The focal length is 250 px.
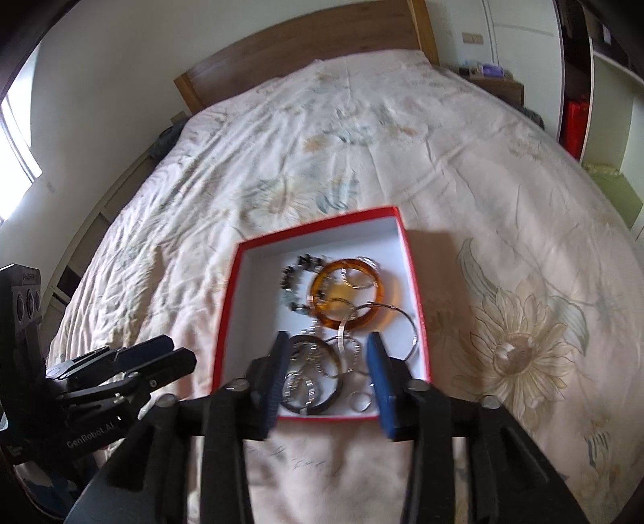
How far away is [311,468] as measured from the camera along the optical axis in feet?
0.556

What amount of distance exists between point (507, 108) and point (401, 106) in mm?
320

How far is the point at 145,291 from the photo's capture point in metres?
0.381

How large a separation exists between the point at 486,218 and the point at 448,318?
0.460 ft

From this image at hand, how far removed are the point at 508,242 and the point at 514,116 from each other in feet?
1.477

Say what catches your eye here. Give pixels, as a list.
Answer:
- thin silver hoop (397, 331)
- dark brown bangle (318, 375)
- dark beaded bracelet (294, 280)
- wooden headboard (306, 53)
- amber bangle (348, 292)

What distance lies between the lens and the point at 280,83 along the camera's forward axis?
1.043 metres

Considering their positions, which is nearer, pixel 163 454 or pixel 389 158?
pixel 163 454

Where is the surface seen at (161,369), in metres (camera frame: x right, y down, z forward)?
(-0.105, 0.060, 0.123)

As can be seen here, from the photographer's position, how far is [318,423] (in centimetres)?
19.5

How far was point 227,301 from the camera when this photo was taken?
274 millimetres

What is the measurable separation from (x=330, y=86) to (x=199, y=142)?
691 millimetres

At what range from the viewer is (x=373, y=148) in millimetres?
414

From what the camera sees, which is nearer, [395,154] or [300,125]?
[395,154]

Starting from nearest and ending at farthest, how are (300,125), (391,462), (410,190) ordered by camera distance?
(391,462) → (410,190) → (300,125)

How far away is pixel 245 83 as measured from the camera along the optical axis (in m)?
1.321

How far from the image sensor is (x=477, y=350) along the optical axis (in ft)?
0.622

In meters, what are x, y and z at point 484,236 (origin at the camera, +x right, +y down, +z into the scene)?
(0.180, -0.044, 0.243)
